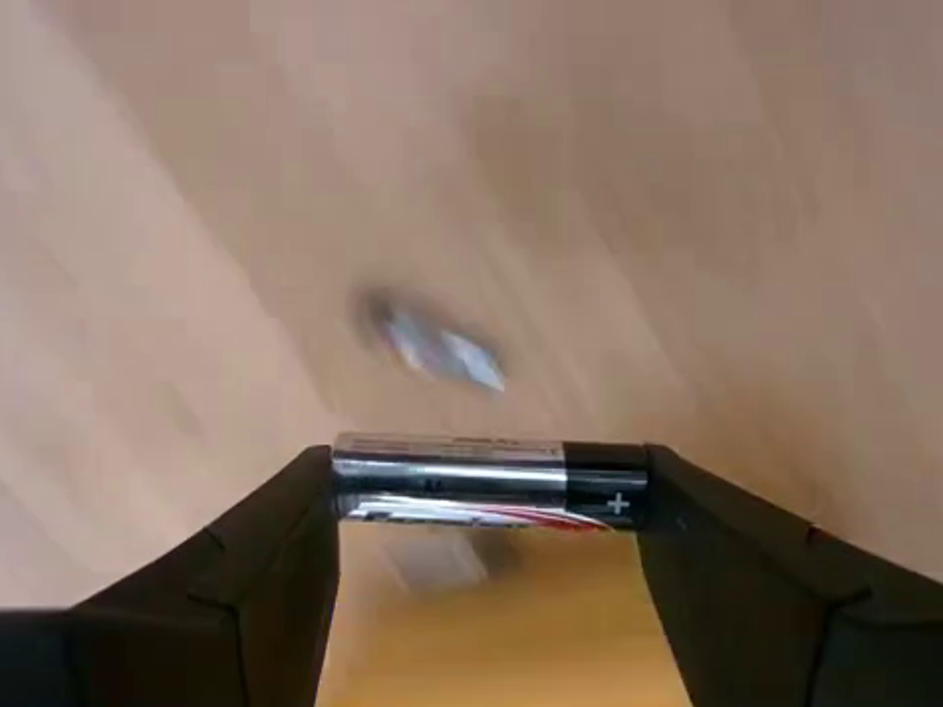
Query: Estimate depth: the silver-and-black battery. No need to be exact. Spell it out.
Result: ninety-five millimetres
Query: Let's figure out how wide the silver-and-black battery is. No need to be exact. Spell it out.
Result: thirteen millimetres
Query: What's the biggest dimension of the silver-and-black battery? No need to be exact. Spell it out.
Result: forty-seven millimetres
